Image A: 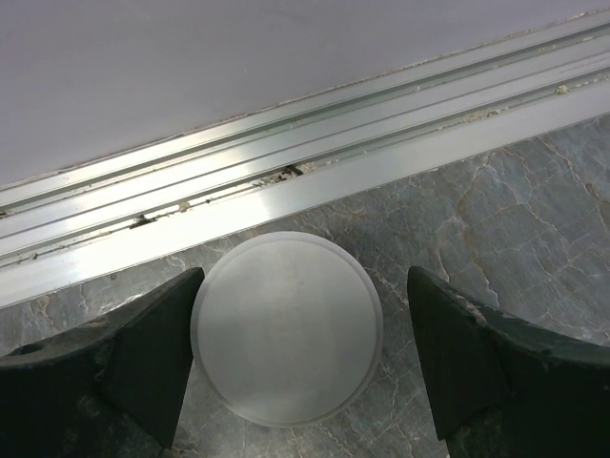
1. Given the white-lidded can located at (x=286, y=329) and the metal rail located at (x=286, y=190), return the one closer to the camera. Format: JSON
{"result": "white-lidded can"}
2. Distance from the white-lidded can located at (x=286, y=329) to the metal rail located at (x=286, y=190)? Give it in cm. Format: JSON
{"result_cm": 10.8}
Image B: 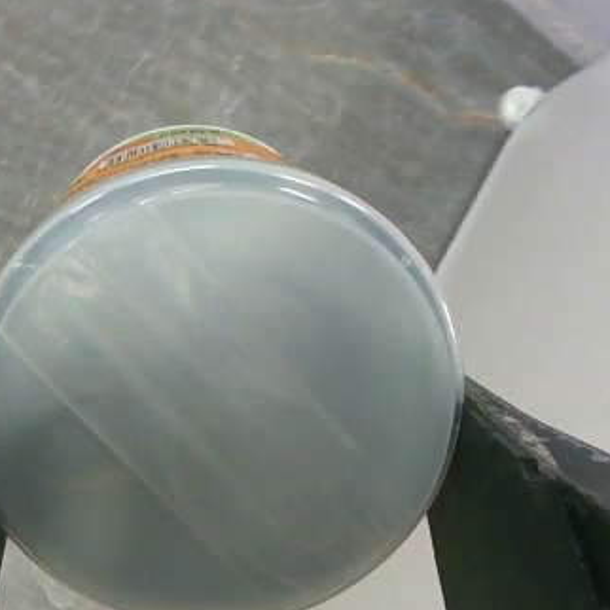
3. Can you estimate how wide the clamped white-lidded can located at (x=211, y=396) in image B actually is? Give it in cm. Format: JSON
{"result_cm": 7.4}
